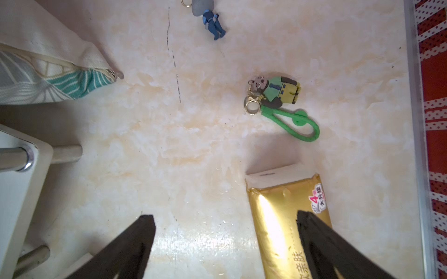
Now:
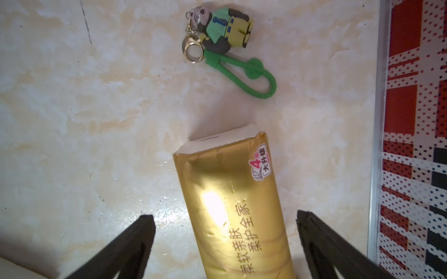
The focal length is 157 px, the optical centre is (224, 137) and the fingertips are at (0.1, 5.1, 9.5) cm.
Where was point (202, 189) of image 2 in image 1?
[271, 217]
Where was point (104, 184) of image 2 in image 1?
[178, 206]
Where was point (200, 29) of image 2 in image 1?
[258, 91]
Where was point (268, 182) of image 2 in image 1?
[324, 215]
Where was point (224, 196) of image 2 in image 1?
[290, 224]
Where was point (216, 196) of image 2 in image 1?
[283, 224]
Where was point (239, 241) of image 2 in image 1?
[302, 264]
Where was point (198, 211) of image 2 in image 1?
[267, 235]
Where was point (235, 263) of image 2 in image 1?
out of view
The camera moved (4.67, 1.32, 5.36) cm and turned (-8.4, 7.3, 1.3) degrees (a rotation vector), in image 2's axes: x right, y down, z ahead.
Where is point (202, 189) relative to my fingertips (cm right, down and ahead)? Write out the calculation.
Match in image 1: (271, 217)
Lens distortion: small
Corrected for the turn = (271, 217) rotated by (8.4, -7.3, -1.3) degrees = (249, 187)
Parallax in x = 249 − 202 = 47 px
Pixels from centre = 249 − 224 = 25 px
Depth = (focal length × move right − pixels from centre × move ahead) / parallax = (157 × 4.67 − 25 × 5.36) / 47 = (733.19 − 134) / 47 = 599.19 / 47 = 12.7 cm
Right of the camera ≈ -1.8 cm
Down from the camera ≈ 4.0 cm
From the fingertips = (right, down, depth) − fingertips = (-1.8, 4.0, 12.7) − (0.1, 5.1, 9.5) = (-1.9, -1.1, 3.2) cm
Between the fingers? no
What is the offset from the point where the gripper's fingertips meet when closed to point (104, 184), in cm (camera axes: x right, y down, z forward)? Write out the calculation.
Match in image 1: (178, 206)
Lens distortion: small
Corrected for the turn = (178, 206) rotated by (8.4, -7.3, -1.3) degrees = (160, 184)
Parallax in x = 160 − 104 = 56 px
Pixels from centre = 160 − 224 = -64 px
Depth = (focal length × move right − pixels from centre × move ahead) / parallax = (157 × 4.67 − (-64) × 5.36) / 56 = (733.19 − (-343.04)) / 56 = 1076.23 / 56 = 19.2 cm
Right of the camera ≈ -14.8 cm
Down from the camera ≈ 5.5 cm
From the fingertips = (right, down, depth) − fingertips = (-14.8, 5.5, 19.2) − (0.1, 5.1, 9.5) = (-14.9, 0.4, 9.7) cm
Between the fingers? no
